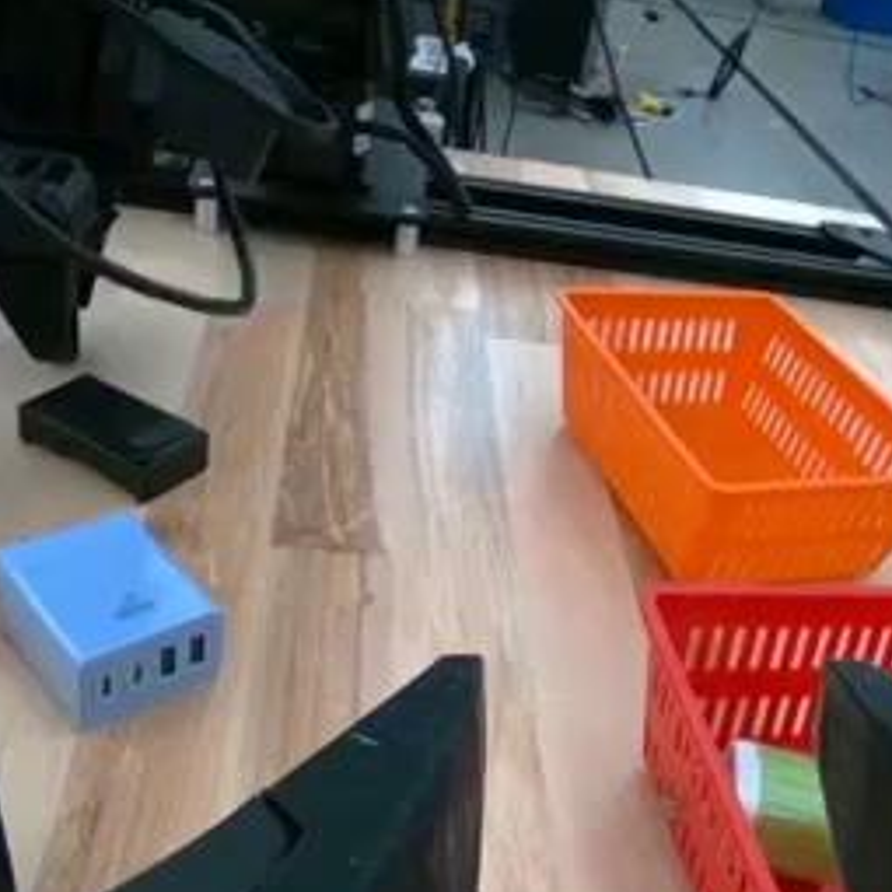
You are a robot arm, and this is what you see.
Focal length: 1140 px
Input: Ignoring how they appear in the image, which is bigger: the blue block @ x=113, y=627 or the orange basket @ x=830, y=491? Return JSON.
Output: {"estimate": "orange basket"}
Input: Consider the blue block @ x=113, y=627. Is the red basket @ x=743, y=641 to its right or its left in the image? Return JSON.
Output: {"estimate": "right"}
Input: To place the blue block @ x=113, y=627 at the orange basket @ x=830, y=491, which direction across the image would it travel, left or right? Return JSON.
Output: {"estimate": "right"}
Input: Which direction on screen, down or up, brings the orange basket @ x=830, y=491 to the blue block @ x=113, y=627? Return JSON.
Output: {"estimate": "down"}
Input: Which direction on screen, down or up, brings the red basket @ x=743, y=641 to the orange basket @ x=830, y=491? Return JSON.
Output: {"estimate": "up"}
